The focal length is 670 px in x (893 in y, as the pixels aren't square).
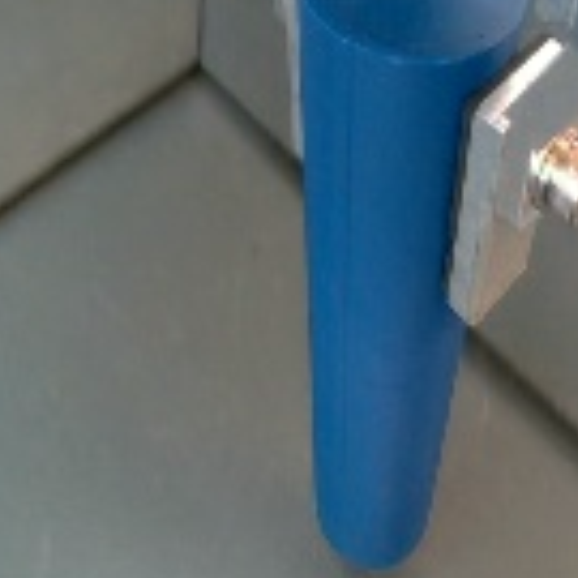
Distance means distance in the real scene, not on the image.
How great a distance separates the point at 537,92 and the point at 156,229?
10.16 inches

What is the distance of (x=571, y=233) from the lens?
0.269 metres

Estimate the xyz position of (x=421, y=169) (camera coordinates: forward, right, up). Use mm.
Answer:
(132, 26, 18)

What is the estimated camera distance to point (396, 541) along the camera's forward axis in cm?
21.2

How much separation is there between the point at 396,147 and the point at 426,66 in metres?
0.014

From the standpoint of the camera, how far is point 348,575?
25.2 centimetres

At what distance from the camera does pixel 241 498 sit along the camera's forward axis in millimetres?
270

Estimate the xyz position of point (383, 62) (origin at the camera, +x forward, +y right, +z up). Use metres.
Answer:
(0.119, 0.017, 0.030)

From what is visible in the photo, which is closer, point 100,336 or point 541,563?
point 541,563

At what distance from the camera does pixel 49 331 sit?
1.036 ft

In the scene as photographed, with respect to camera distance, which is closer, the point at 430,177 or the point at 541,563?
the point at 430,177

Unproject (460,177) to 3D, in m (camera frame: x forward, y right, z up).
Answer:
(0.133, 0.035, 0.017)

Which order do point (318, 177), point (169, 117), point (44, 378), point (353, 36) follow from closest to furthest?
point (353, 36), point (318, 177), point (44, 378), point (169, 117)

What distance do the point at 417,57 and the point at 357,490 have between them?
0.107 metres

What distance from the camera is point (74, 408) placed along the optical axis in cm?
29.5

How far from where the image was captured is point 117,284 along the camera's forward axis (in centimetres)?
32.8

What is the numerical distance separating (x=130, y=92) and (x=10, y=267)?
0.320 feet

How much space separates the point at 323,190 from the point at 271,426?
0.152m

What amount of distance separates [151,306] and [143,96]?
0.358 feet

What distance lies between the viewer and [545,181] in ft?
0.380

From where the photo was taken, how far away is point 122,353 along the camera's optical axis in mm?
308

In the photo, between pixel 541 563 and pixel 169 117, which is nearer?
pixel 541 563

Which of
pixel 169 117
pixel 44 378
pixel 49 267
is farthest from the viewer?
pixel 169 117
